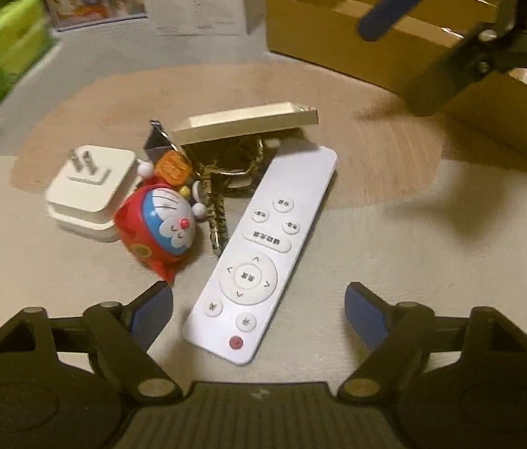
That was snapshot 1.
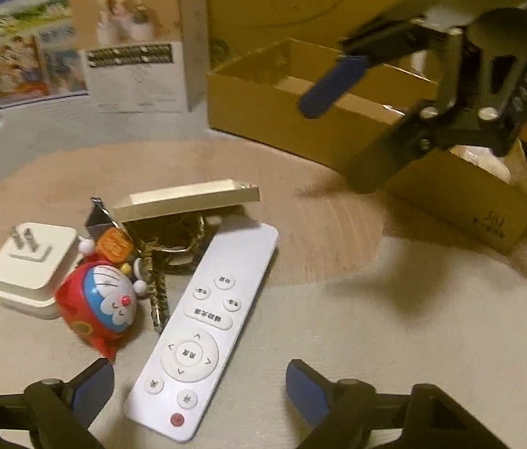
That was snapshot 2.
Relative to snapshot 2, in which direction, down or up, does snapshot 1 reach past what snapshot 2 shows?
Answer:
down
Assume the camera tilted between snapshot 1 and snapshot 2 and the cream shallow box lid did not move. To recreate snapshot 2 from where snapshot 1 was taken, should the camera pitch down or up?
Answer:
up
